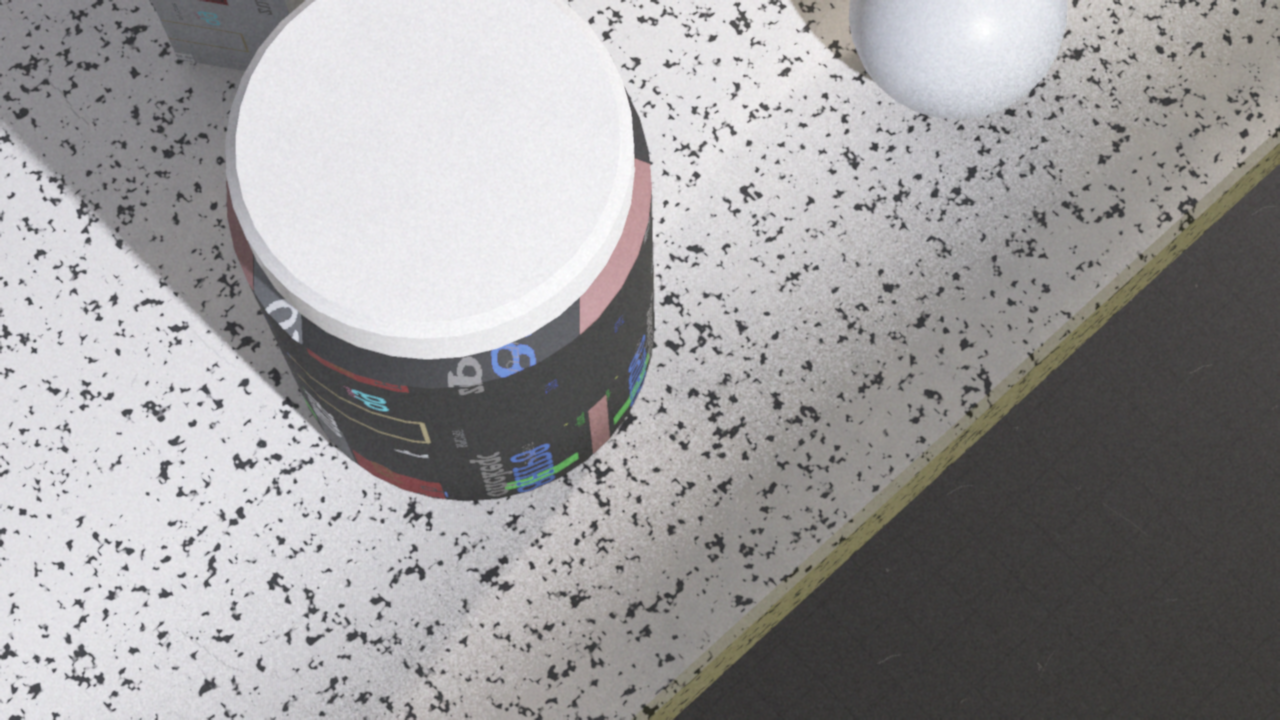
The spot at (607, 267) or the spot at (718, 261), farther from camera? the spot at (718, 261)
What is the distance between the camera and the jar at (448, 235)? approx. 41.1 cm
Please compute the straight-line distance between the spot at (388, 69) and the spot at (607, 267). approx. 4.8 cm
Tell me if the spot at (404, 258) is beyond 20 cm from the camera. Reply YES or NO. YES
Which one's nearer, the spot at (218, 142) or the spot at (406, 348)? the spot at (406, 348)
